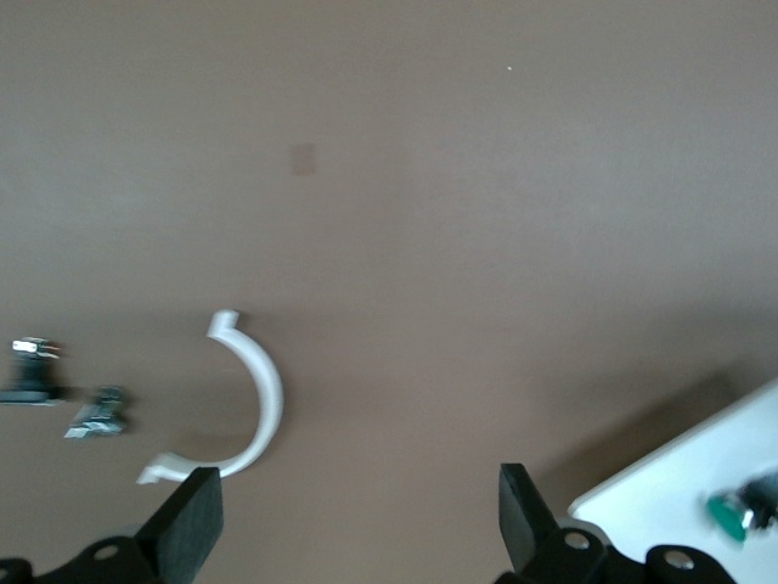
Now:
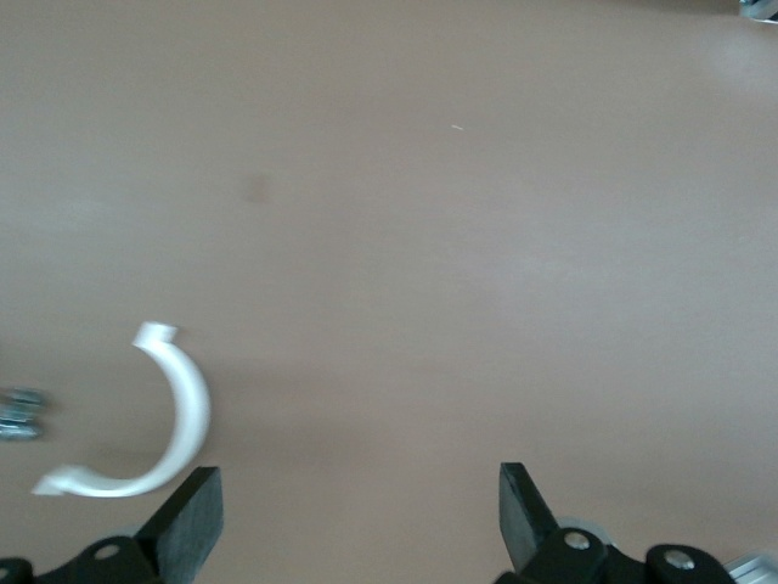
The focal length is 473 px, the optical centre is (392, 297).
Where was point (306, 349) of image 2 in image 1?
[375, 321]
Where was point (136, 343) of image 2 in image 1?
[205, 332]
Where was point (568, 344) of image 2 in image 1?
[641, 289]
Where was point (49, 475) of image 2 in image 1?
[148, 464]
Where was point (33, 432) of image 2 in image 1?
[118, 427]
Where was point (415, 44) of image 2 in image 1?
out of view
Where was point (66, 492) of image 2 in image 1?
[162, 478]
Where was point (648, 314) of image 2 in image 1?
[725, 250]
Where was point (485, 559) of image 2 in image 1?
[568, 503]
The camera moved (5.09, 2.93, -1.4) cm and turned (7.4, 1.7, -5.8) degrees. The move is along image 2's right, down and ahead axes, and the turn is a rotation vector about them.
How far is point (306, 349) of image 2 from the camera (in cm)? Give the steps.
Same point in image 1: (375, 321)
Lens distortion: small
Corrected for the turn = (375, 321) rotated by (-7.4, -1.7, 5.8) degrees = (355, 380)
Disparity in x = 355 - 306 = 49 px
Pixels from centre = 355 - 392 = -37 px
Depth = (focal length * move right - pixels from centre * move ahead) / disparity = (473 * 5.09 - (-37) * (-1.4)) / 49 = (2407.57 - 51.8) / 49 = 2355.77 / 49 = 48.1 cm
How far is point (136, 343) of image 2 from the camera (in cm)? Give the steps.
Same point in image 1: (205, 332)
Lens distortion: small
Corrected for the turn = (205, 332) rotated by (-7.4, -1.7, 5.8) degrees = (180, 375)
Disparity in x = 180 - 136 = 44 px
Pixels from centre = 180 - 392 = -212 px
Depth = (focal length * move right - pixels from centre * move ahead) / disparity = (473 * 5.09 - (-212) * (-1.4)) / 44 = (2407.57 - 296.8) / 44 = 2110.77 / 44 = 48.0 cm
